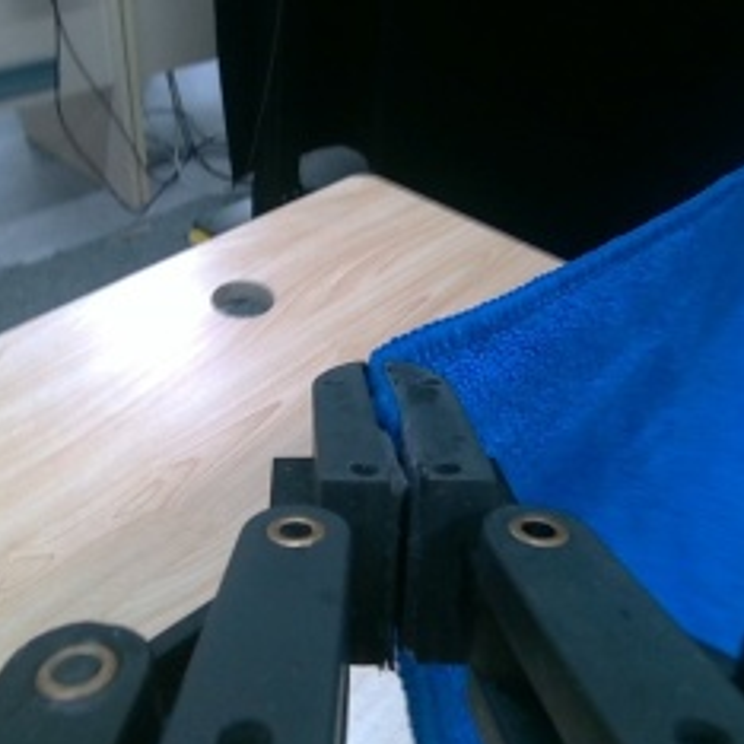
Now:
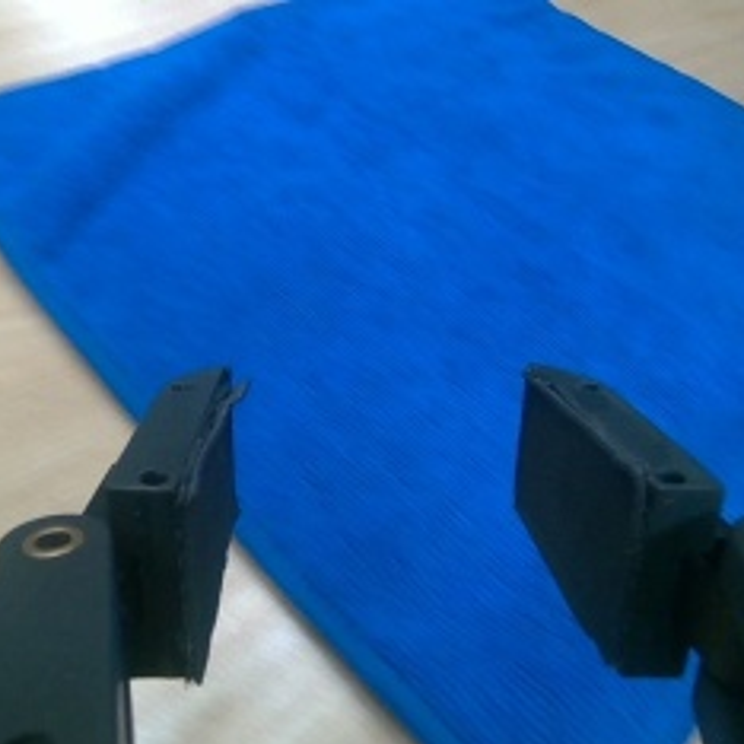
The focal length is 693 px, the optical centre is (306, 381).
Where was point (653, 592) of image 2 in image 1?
on the gripper
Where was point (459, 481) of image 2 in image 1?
out of view
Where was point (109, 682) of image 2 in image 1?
on the gripper
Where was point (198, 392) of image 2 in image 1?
on the gripper
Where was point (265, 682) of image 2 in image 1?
out of view
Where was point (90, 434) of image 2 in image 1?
out of view
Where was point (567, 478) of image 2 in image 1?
on the gripper
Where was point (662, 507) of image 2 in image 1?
on the gripper
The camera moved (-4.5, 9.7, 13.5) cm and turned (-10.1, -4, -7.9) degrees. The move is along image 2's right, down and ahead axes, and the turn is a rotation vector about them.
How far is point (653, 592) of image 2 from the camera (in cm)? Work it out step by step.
Same point in image 1: it moves with the camera, so can't triangulate
Estimated depth ≈ 7.4 cm
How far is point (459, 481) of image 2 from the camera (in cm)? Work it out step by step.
Same point in image 1: out of view, so can't triangulate
Estimated depth ≈ 17.5 cm
